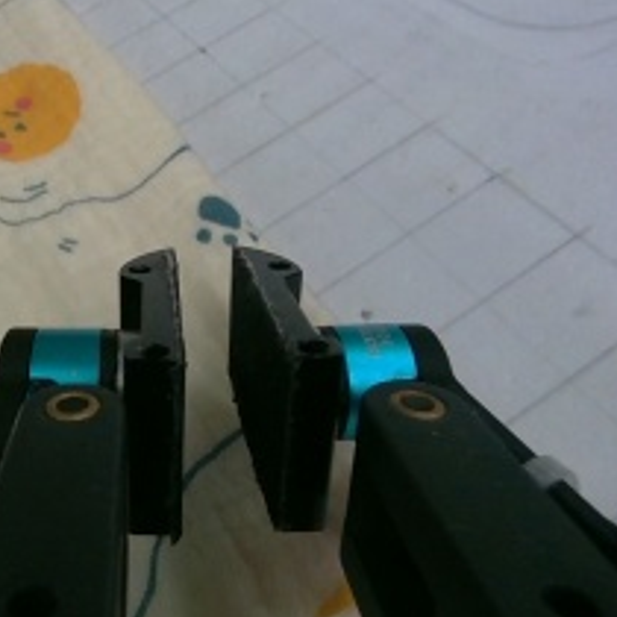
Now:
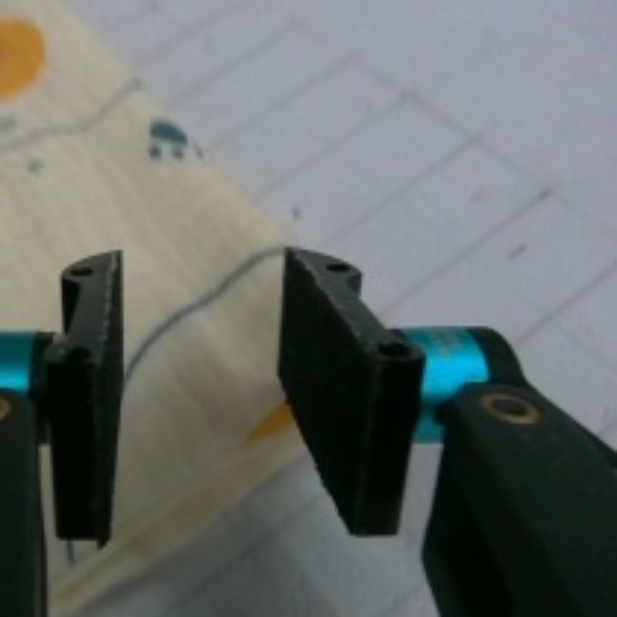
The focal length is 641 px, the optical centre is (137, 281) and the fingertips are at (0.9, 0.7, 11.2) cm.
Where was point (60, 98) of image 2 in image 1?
[96, 161]
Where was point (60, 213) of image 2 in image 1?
[93, 302]
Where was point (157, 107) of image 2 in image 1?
[206, 179]
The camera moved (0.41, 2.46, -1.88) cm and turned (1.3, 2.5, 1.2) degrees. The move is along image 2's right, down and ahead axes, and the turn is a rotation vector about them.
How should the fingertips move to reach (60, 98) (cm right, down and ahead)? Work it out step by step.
In image 1: (96, 161)
Lens distortion: small
Without the rotation = (96, 161) rotated by (-1.3, -2.5, -1.2) degrees = (66, 177)
Parallax in y = 177 - 98 = 79 px
Pixels from centre = 177 - 281 = -104 px
Depth = (focal length * move down - pixels from centre * move ahead) / parallax = (641 * 2.46 - (-104) * (-1.88)) / 79 = (1576.86 - 195.52) / 79 = 1381.34 / 79 = 17.5 cm
Right of the camera = (x - centre x) * depth / focal length = (60 - 137) * 17.5 / 641 = -2.1 cm
Down from the camera = (y - centre y) * depth / focal length = (98 - 281) * 17.5 / 641 = -5.0 cm
From the fingertips = (right, down, depth) - fingertips = (-2.1, -5.0, 17.5) - (0.9, 0.7, 11.2) = (-3.0, -5.7, 6.3) cm
Between the fingers? no
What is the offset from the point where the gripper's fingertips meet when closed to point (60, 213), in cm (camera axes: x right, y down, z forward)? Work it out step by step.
In image 1: (93, 302)
Lens distortion: small
Without the rotation = (93, 302) rotated by (-1.3, -2.5, -1.2) degrees = (65, 318)
Parallax in y = 318 - 213 = 105 px
Pixels from centre = 318 - 281 = 37 px
Depth = (focal length * move down - pixels from centre * move ahead) / parallax = (641 * 2.46 - 37 * (-1.88)) / 105 = (1576.86 - (-69.56)) / 105 = 1646.42 / 105 = 15.7 cm
Right of the camera = (x - centre x) * depth / focal length = (60 - 137) * 15.7 / 641 = -1.9 cm
Down from the camera = (y - centre y) * depth / focal length = (213 - 281) * 15.7 / 641 = -1.7 cm
From the fingertips = (right, down, depth) - fingertips = (-1.9, -1.7, 15.7) - (0.9, 0.7, 11.2) = (-2.8, -2.4, 4.5) cm
Between the fingers? no
